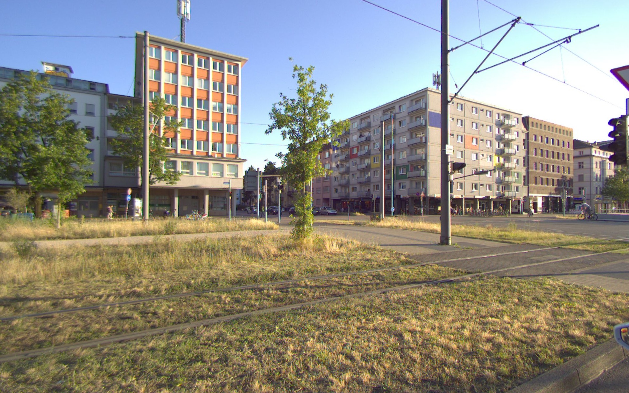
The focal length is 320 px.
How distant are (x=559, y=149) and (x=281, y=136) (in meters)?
91.8

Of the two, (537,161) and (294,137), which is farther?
(537,161)

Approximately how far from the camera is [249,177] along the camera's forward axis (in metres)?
41.3

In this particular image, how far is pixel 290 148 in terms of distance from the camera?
34.0 ft

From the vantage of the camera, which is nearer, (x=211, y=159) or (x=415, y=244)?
(x=415, y=244)

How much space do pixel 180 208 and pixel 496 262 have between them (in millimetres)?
48622

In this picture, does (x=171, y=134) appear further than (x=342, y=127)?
Yes

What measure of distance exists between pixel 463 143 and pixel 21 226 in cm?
6200

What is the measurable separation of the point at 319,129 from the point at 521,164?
74.0 metres

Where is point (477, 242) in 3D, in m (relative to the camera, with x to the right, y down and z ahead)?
(5.91, 1.55, 11.86)

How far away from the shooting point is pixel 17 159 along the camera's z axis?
1355 inches

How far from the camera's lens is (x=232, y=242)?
11414mm

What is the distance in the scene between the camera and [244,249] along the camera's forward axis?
10.1m

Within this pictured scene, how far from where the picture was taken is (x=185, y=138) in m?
44.3

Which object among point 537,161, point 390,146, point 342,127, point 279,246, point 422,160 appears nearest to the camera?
point 279,246

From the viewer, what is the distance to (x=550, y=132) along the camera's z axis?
76.7 meters

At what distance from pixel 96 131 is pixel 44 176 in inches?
1401

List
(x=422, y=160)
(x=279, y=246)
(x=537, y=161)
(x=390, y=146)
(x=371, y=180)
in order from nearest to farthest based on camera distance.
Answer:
(x=279, y=246)
(x=422, y=160)
(x=390, y=146)
(x=371, y=180)
(x=537, y=161)

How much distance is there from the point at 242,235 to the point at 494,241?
9.85 metres

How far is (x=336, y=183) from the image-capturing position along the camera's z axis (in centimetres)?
7861

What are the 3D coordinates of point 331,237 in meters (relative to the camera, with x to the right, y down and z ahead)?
(0.54, 1.38, 12.04)

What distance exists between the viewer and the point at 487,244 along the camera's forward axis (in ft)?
37.5

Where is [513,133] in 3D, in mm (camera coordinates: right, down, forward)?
(41938, -13390, 68826)
